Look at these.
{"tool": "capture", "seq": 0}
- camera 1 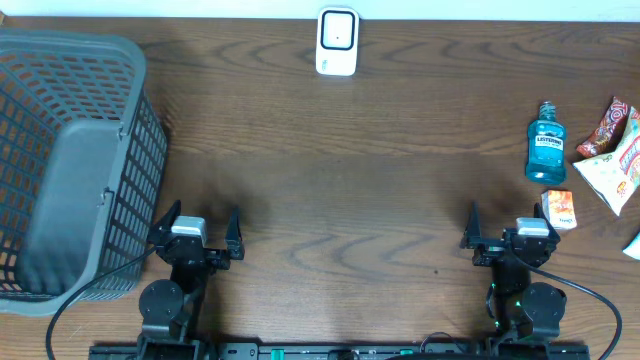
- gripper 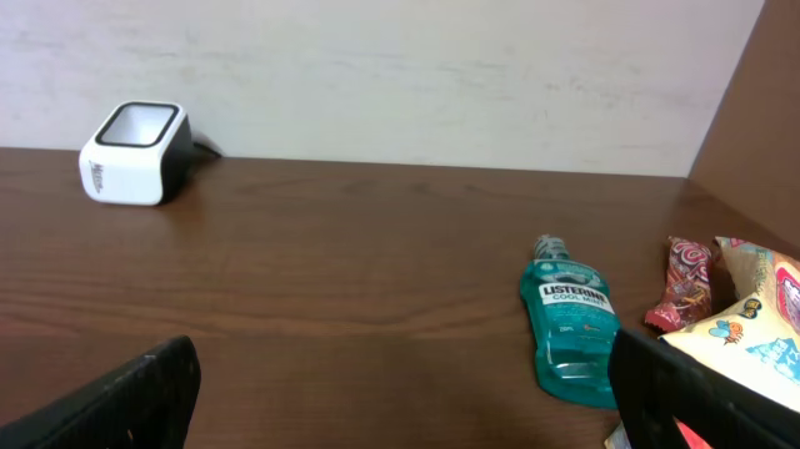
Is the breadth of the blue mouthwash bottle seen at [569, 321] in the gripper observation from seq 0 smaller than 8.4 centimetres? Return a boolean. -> true
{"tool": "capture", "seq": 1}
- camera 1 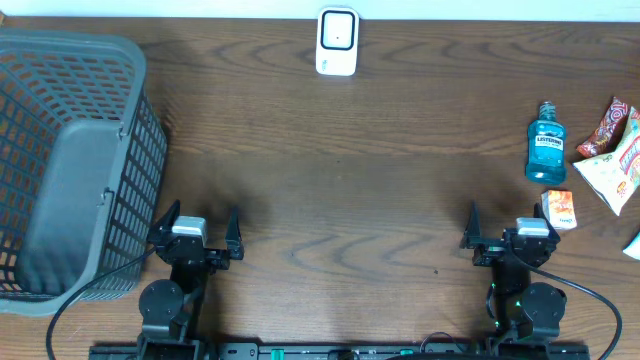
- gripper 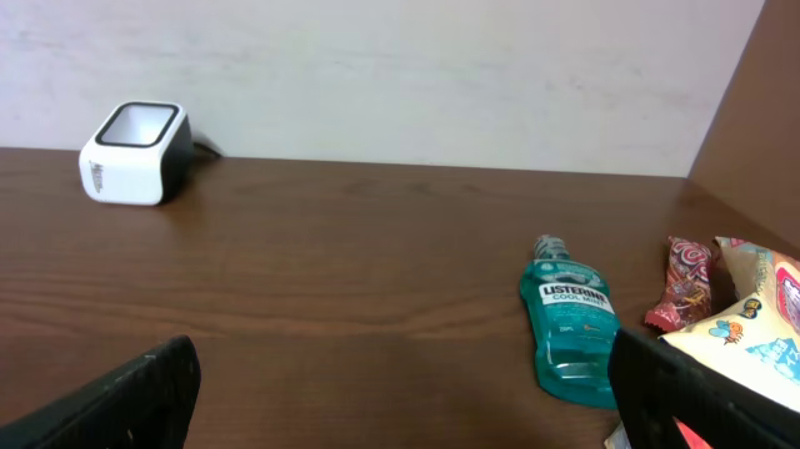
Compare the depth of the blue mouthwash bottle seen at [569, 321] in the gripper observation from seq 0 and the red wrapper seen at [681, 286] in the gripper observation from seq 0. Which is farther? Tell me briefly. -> The farther one is the red wrapper.
